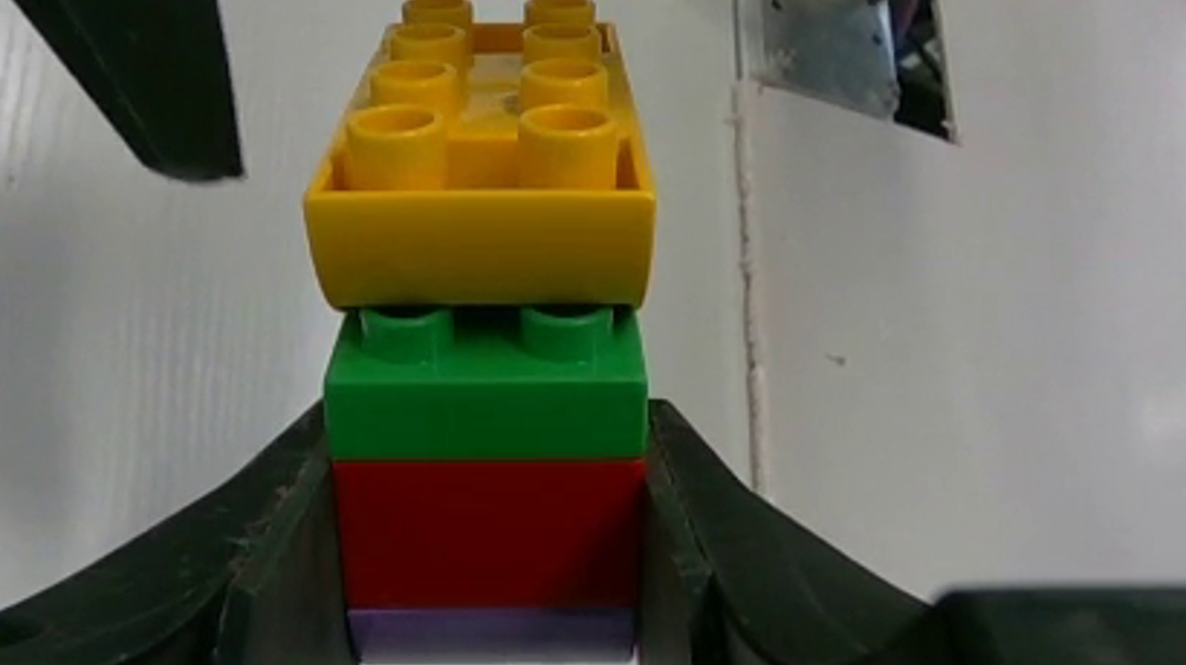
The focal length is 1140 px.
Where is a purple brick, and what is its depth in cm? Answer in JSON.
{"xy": [389, 637], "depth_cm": 12.4}
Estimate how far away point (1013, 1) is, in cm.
61.0
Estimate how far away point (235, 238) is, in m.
0.365
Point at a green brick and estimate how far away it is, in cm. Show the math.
Position in the image: (429, 383)
Opposite edges: (325, 383), (646, 383)
Size in pixels = 646 - 325 = 321 px
Physical size ≈ 3.1 cm
Depth = focal length × physical size / size in pixels = 1140 × 3.1 / 321 = 11.0 cm
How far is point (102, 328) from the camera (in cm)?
33.7
